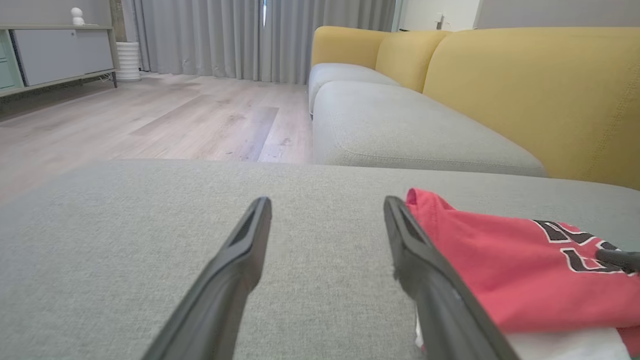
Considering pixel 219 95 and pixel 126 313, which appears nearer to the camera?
pixel 126 313

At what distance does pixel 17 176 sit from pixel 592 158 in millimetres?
1852

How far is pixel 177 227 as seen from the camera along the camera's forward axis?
0.280 meters

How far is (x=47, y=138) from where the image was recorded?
1418mm

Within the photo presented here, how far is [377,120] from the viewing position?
789mm

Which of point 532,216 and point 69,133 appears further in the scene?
point 69,133

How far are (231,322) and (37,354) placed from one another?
19.6 cm

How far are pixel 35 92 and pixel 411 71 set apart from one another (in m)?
2.791

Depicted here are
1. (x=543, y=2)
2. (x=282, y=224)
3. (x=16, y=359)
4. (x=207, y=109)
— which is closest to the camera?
(x=16, y=359)

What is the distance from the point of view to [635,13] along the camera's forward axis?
79.3cm

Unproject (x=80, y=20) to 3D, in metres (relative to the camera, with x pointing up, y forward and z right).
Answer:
(1.298, 2.276, -1.944)

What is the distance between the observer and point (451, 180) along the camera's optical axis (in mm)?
437

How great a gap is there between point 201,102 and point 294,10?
1.765m

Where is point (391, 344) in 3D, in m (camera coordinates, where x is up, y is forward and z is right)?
(-0.111, 0.190, 0.049)

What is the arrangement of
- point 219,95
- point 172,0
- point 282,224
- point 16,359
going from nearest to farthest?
point 16,359 → point 282,224 → point 219,95 → point 172,0

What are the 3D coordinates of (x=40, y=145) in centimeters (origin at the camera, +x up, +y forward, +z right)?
(16.6, 133.6, -132.7)

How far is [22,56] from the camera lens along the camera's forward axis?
160.0 cm

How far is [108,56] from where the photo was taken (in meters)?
2.407

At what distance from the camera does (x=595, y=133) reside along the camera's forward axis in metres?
0.628

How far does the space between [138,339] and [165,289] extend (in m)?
0.040

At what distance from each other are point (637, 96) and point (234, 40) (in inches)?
141.79

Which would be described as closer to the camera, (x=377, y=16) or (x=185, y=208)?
(x=185, y=208)

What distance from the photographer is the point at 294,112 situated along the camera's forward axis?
227.7cm
